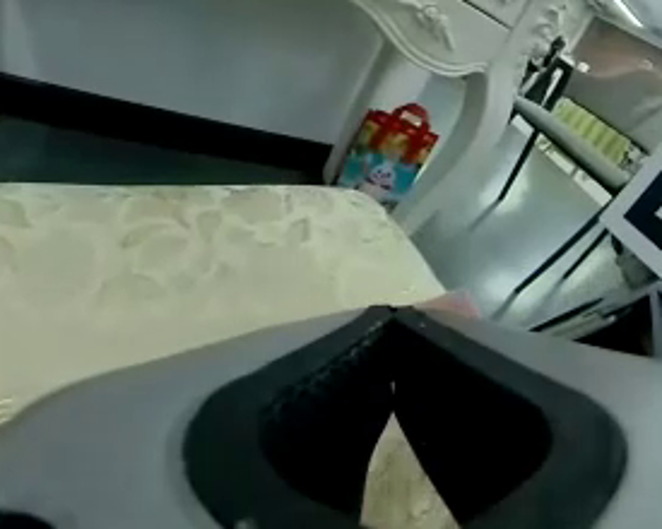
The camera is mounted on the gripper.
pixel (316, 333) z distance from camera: 10.4 centimeters.
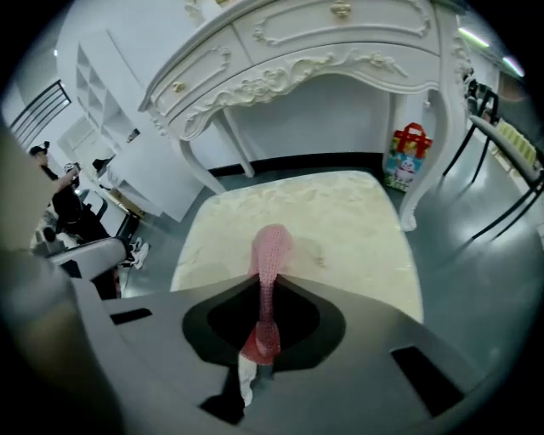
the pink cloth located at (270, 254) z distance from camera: 10.0 centimeters.
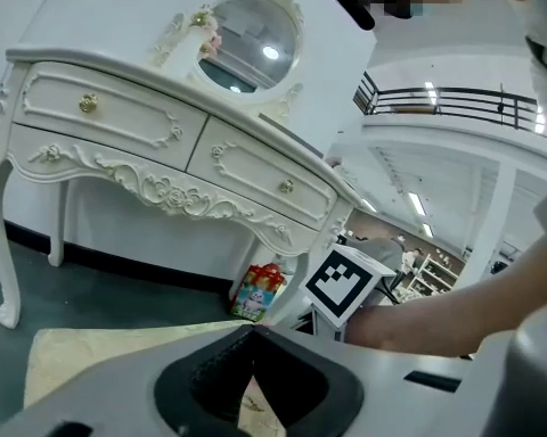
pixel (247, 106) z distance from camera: 64.8 centimeters.
